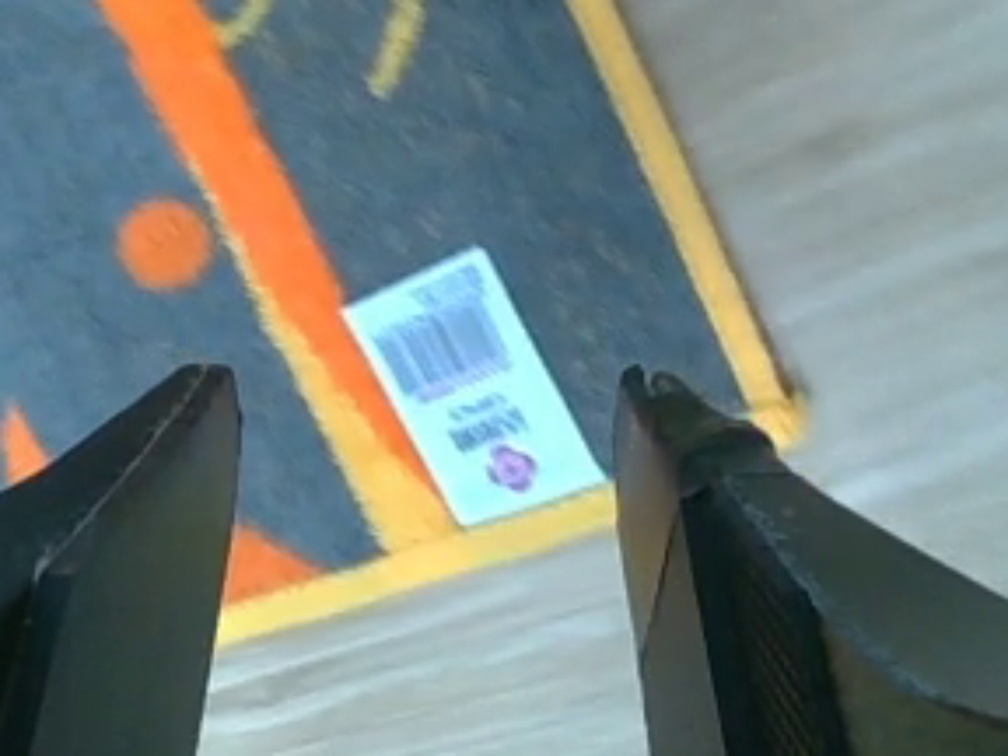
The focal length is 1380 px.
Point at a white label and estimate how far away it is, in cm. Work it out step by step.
Position in the image: (453, 351)
Edges: (411, 277), (532, 506)
Size in pixels = sqrt((532 - 411)^2 + (506 - 277)^2) = 259 px
Physical size: about 4.8 cm
Depth = focal length * physical size / size in pixels = 1380 * 4.8 / 259 = 25.6 cm
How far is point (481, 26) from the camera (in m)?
0.229
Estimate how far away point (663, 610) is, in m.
0.125
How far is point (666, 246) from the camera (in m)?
0.230
